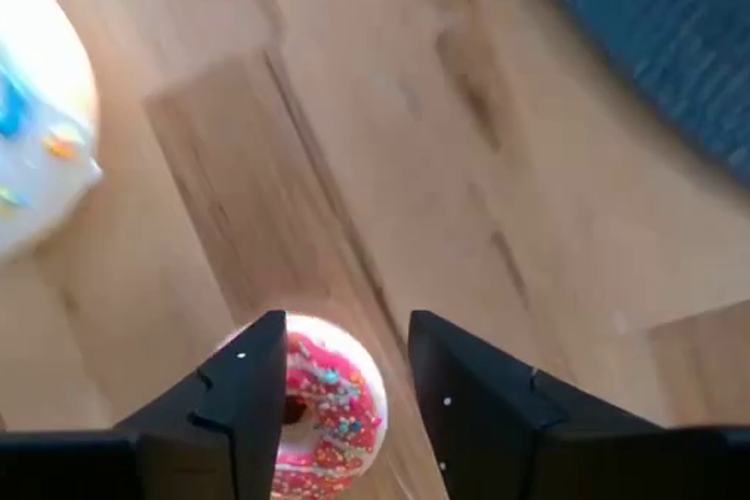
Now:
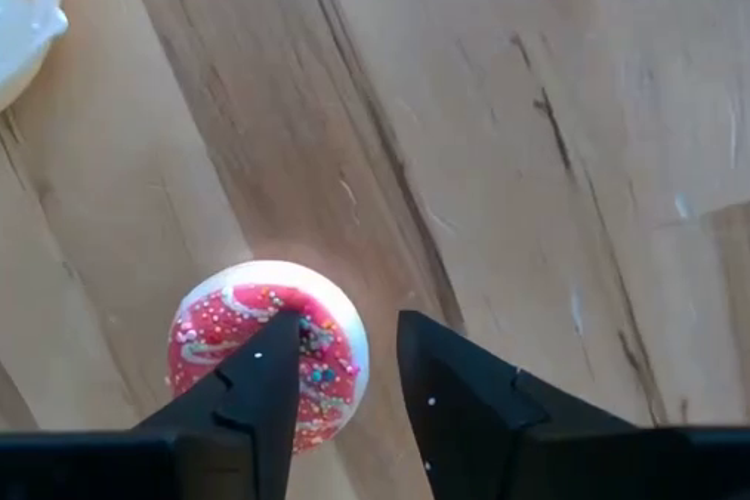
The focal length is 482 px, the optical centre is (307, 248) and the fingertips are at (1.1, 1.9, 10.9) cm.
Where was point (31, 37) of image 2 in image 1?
[72, 188]
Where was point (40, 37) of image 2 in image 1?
[78, 186]
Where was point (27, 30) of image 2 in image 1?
[69, 184]
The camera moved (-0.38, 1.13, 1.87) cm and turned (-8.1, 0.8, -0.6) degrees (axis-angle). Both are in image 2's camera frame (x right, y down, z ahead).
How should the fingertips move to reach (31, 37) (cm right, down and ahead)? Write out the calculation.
Match in image 1: (72, 188)
Lens distortion: small
Without the rotation = (72, 188) rotated by (8.1, -0.8, 0.6) degrees = (58, 114)
Disparity in y = 114 - 37 = 77 px
Pixels from centre = 114 - 248 = -134 px
Depth = (focal length · move down - pixels from centre · move ahead) / disparity = (482 · 1.13 - (-134) · 1.87) / 77 = (544.66 - (-250.58)) / 77 = 795.24 / 77 = 10.3 cm
Right of the camera = (x - centre x) · depth / focal length = (31 - 307) · 10.3 / 482 = -5.9 cm
Down from the camera = (y - centre y) · depth / focal length = (37 - 248) · 10.3 / 482 = -4.5 cm
Offset = (right, down, depth) - fingertips = (-5.9, -4.5, 10.3) - (1.1, 1.9, 10.9) = (-7.0, -6.4, -0.6) cm
Between the fingers? no
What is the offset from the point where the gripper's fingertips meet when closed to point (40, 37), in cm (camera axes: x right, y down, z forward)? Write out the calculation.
Match in image 1: (78, 186)
Lens distortion: small
Without the rotation = (78, 186) rotated by (8.1, -0.8, 0.6) degrees = (64, 112)
Disparity in y = 112 - 37 = 75 px
Pixels from centre = 112 - 248 = -136 px
Depth = (focal length · move down - pixels from centre · move ahead) / disparity = (482 · 1.13 - (-136) · 1.87) / 75 = (544.66 - (-254.32)) / 75 = 798.98 / 75 = 10.7 cm
Right of the camera = (x - centre x) · depth / focal length = (40 - 307) · 10.7 / 482 = -5.9 cm
Down from the camera = (y - centre y) · depth / focal length = (37 - 248) · 10.7 / 482 = -4.7 cm
Offset = (right, down, depth) - fingertips = (-5.9, -4.7, 10.7) - (1.1, 1.9, 10.9) = (-7.0, -6.6, -0.2) cm
Between the fingers? no
